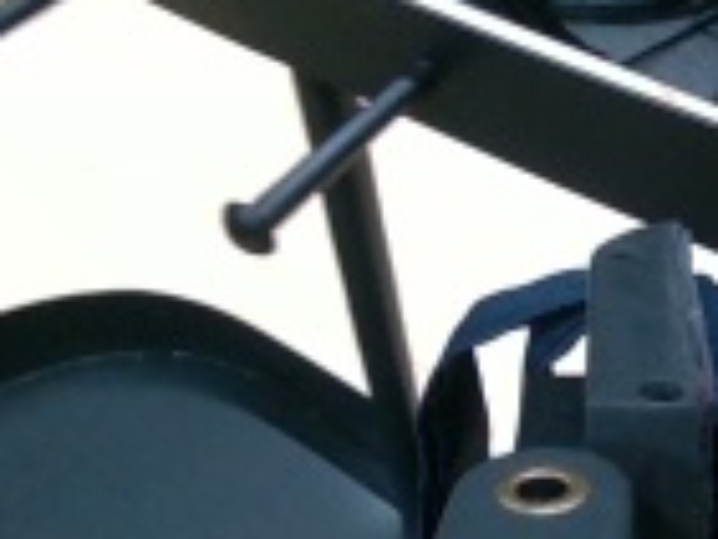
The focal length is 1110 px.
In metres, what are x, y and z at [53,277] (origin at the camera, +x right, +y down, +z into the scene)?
(-0.105, 0.003, 0.433)

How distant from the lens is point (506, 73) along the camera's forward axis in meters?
0.167

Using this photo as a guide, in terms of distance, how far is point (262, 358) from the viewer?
1.176 ft

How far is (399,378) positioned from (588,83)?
0.130 metres

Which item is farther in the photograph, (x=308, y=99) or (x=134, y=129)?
(x=134, y=129)

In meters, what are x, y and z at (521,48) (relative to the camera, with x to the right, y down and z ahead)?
(0.024, -0.032, 0.162)

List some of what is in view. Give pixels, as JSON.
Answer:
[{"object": "dark blue strap", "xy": [496, 312]}]

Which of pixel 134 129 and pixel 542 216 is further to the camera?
pixel 134 129

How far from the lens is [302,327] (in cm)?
39.9

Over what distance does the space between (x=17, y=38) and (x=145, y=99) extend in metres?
0.083

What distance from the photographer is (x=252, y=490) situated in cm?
34.7

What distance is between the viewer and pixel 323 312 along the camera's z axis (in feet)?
1.318

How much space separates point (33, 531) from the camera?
13.82 inches

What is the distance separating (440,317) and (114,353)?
0.349 feet

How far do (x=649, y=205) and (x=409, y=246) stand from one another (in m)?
0.255

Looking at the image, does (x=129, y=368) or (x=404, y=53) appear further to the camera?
(x=129, y=368)

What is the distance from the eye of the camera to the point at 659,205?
0.527 ft

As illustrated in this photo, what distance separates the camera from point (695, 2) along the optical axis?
1.619 meters
